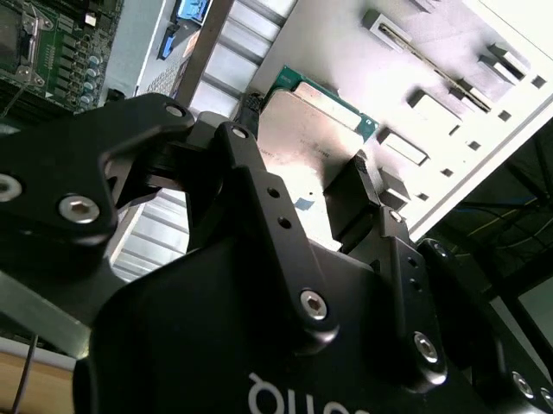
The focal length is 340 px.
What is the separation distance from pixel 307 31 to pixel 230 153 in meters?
0.252

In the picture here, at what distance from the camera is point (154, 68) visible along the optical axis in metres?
0.191

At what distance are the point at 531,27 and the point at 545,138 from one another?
46.77 inches

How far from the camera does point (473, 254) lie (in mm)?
1486

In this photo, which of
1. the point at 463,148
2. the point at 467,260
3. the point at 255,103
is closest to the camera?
the point at 255,103

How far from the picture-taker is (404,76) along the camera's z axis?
1.069 feet

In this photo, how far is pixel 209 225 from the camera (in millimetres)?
101

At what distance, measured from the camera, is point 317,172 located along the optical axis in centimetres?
15.3

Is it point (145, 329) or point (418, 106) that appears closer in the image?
point (145, 329)

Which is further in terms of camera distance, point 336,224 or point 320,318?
point 336,224

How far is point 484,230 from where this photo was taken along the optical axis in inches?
58.14

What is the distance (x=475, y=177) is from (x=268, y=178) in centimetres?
38.6

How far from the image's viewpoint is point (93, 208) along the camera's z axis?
65 millimetres

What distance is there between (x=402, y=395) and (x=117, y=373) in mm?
56

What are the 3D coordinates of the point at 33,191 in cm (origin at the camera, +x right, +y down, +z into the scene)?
(-4.4, -0.3, 6.2)

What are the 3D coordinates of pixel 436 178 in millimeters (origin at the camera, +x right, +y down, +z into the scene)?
(190, -32, 400)

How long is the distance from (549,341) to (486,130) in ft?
3.873

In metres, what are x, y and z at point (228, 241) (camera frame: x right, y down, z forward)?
(-0.011, 0.009, 0.083)

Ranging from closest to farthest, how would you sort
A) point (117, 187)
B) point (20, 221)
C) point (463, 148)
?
1. point (20, 221)
2. point (117, 187)
3. point (463, 148)

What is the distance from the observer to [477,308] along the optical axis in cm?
10.4

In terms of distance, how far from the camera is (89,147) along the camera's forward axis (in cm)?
7.7

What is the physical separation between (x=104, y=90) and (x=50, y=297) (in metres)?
0.147

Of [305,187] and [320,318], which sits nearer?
[320,318]
